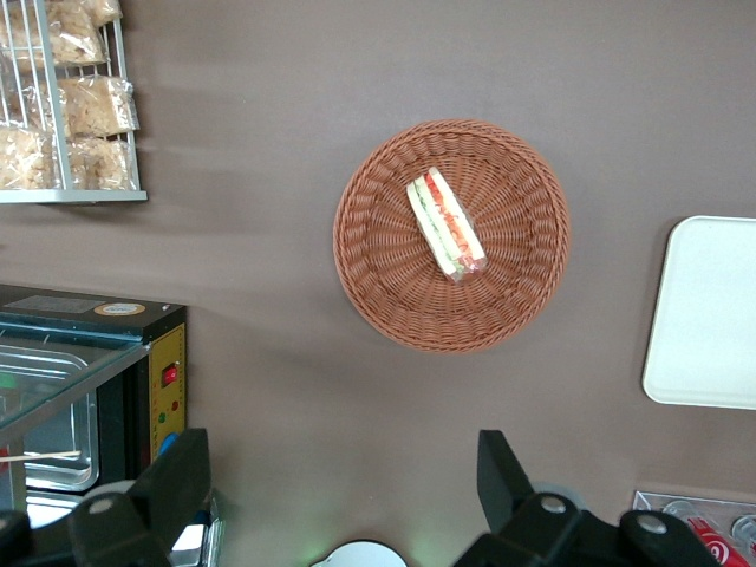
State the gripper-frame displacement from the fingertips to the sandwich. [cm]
Should be 9.0 cm to the right, 6.5 cm up and 37.9 cm forward.
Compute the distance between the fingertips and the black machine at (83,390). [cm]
40.2 cm, roughly.
